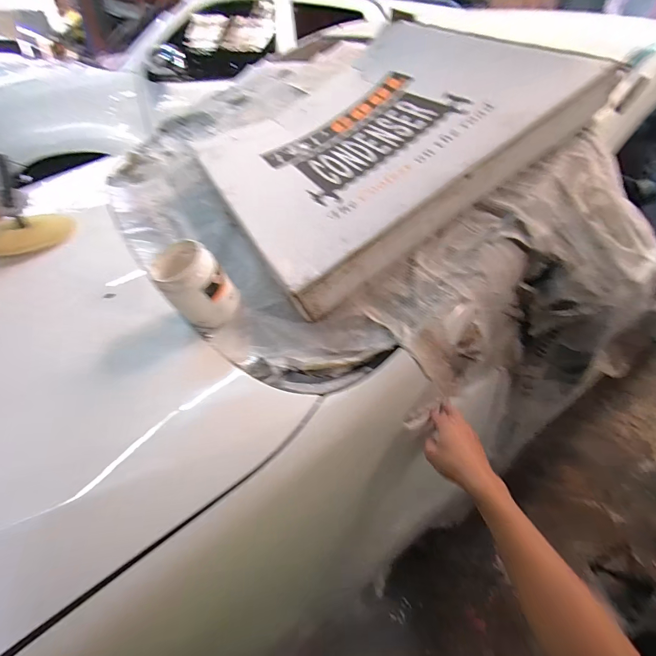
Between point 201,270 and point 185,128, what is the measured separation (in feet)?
3.624

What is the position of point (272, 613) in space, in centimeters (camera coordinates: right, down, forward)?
(-9.8, 50.7, 60.4)

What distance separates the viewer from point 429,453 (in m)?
0.493

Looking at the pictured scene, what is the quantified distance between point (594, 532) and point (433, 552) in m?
0.739

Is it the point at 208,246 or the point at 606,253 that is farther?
the point at 208,246

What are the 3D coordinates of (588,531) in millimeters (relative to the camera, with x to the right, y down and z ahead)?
(1153, 901, 1505)

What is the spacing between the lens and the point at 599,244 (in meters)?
0.586

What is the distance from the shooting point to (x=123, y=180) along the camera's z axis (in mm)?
1189

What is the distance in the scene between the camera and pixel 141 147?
1.353m

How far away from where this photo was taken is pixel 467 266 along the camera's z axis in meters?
0.572

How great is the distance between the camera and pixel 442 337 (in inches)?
21.51

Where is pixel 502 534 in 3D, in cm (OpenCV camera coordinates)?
(20.6, 24.3, 40.0)

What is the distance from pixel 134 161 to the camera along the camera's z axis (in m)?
1.165

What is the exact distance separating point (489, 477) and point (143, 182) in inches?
49.59

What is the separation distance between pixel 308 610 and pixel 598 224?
33.88 inches

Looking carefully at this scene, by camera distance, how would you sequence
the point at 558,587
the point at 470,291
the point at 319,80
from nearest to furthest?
the point at 558,587 → the point at 470,291 → the point at 319,80

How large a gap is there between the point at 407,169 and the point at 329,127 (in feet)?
1.077

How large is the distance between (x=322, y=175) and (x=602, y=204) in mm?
535

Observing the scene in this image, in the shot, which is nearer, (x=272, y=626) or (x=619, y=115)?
(x=272, y=626)

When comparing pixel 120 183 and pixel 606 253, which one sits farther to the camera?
pixel 120 183

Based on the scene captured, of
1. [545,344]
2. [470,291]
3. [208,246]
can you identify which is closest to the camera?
[470,291]

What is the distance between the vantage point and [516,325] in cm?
63.8

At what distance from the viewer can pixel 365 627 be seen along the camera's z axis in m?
1.268
